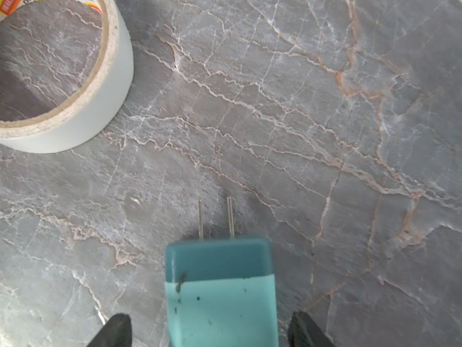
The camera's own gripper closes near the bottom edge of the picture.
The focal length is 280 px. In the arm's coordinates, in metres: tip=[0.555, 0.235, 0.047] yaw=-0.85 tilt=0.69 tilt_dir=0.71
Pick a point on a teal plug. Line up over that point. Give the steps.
Teal plug: at (221, 316)
Where the gripper would land: (212, 330)
Offset right in the picture ≈ 0.003 m
Offset up in the picture ≈ 0.004 m
Picture right, in the arm's axes = (cos(yaw), sin(yaw)) = (cos(-0.85), sin(-0.85)) = (0.660, -0.751)
Picture up, in the arm's axes = (-sin(yaw), cos(yaw)) = (0.751, 0.660)
Move = offset right × picture right + offset up × picture up = 0.003 × (0.660, -0.751) + 0.004 × (0.751, 0.660) = (0.005, 0.000) m
New position = tip + move = (0.555, 0.235) + (0.005, 0.000) = (0.560, 0.235) m
Length of the move = √(0.005² + 0.000²) = 0.005 m
Already lined up (within 0.02 m)? 0.005 < 0.02, so yes
